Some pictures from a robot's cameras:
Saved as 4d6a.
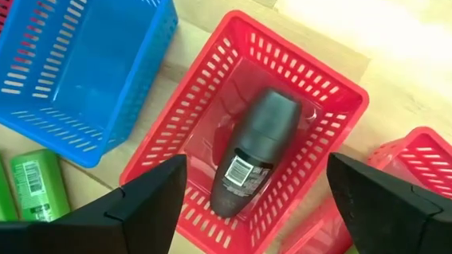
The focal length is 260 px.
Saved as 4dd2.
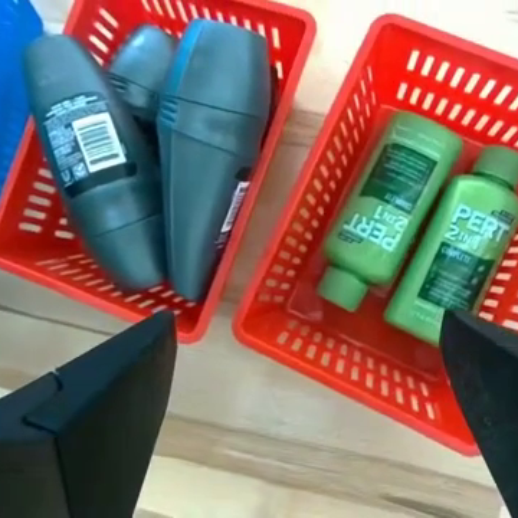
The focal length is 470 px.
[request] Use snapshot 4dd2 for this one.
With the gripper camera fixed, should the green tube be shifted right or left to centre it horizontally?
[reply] left
